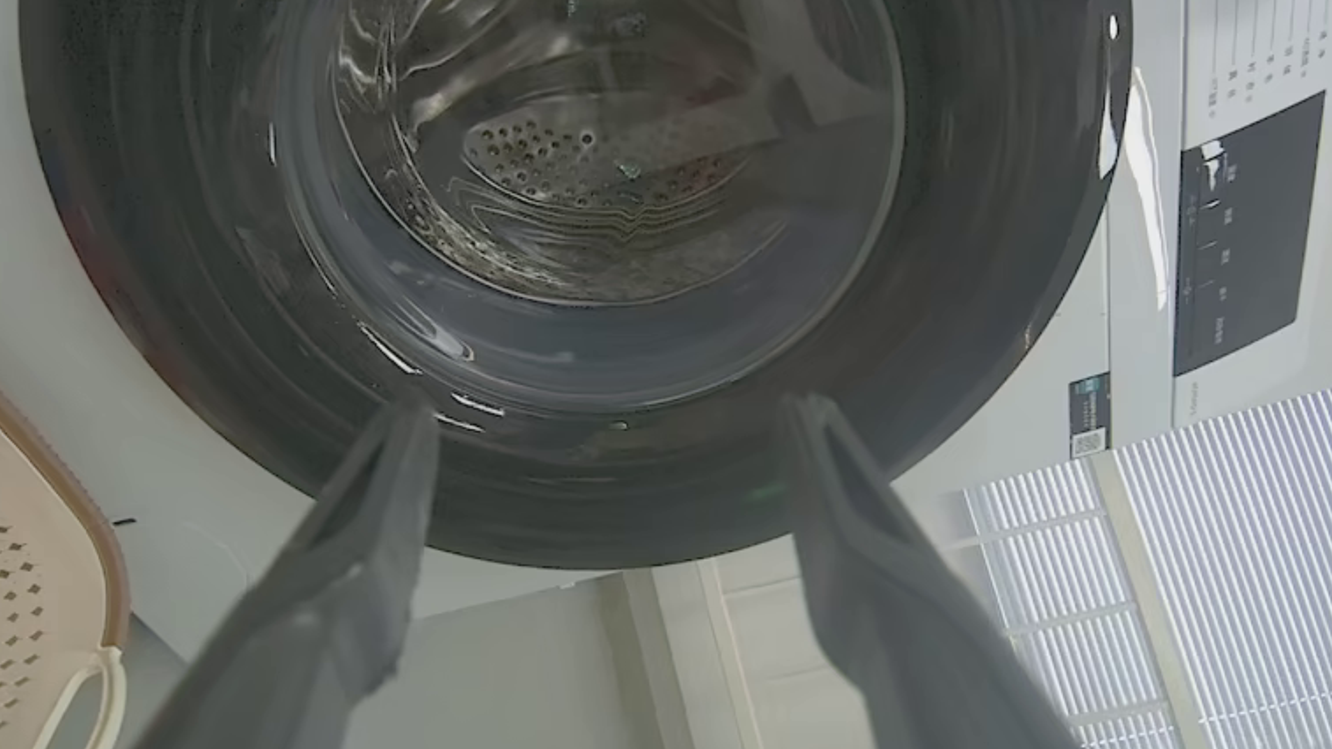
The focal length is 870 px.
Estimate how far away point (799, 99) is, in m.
0.441
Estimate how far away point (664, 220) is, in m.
0.504
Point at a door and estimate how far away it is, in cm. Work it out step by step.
Position in the image: (139, 197)
Edges: (41, 162), (1112, 162)
Size in the image = 1112 - 41 = 1071 px
Actual size ~ 49.4 cm
Depth = focal length * actual size / size in the image = 870 * 49.4 / 1071 = 40.1 cm
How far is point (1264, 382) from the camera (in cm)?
55.3
